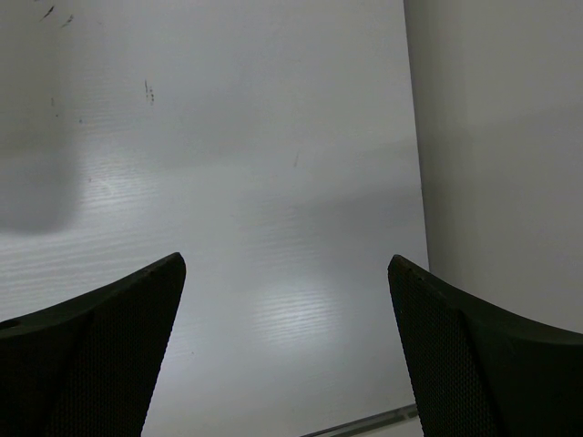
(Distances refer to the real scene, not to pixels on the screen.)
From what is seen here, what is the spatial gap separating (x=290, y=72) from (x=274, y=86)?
19mm

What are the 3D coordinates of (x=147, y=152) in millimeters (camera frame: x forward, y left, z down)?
(291, 125, -52)

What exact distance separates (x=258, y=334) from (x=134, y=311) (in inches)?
9.33

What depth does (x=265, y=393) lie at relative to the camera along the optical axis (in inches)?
13.17

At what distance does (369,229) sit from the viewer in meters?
0.339

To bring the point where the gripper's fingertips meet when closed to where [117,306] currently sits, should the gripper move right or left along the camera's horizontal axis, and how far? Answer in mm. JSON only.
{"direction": "left", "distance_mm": 43}

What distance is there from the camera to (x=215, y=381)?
0.323 meters

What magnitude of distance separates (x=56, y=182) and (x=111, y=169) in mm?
42

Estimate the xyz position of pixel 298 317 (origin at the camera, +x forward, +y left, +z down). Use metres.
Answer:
(0.333, 0.001, 0.095)

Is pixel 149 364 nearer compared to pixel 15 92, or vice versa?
pixel 149 364

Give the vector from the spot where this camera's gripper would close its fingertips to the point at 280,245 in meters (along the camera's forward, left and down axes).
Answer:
(0.174, 0.012, 0.007)

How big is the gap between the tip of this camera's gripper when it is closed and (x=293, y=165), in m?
0.180

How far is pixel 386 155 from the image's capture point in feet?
1.100

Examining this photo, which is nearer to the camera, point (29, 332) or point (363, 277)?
point (29, 332)

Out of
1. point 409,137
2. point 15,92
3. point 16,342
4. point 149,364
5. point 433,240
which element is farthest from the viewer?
point 433,240

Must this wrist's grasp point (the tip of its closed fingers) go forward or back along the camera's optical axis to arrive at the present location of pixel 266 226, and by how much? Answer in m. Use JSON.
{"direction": "forward", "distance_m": 0.169}

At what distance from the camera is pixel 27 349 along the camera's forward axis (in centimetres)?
6.4

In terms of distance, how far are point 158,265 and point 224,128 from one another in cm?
19.8

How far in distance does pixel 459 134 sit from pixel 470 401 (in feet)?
1.006

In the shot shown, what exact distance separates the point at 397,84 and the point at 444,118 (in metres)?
0.057

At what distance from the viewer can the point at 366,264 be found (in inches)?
13.49

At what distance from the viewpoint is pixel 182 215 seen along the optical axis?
302 mm

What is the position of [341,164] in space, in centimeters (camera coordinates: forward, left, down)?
(32.7, -3.8, -4.7)

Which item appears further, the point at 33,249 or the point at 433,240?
the point at 433,240

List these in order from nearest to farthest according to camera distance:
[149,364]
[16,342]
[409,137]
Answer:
[16,342] < [149,364] < [409,137]

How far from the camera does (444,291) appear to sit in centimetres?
10.0

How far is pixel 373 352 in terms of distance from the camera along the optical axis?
0.354 m
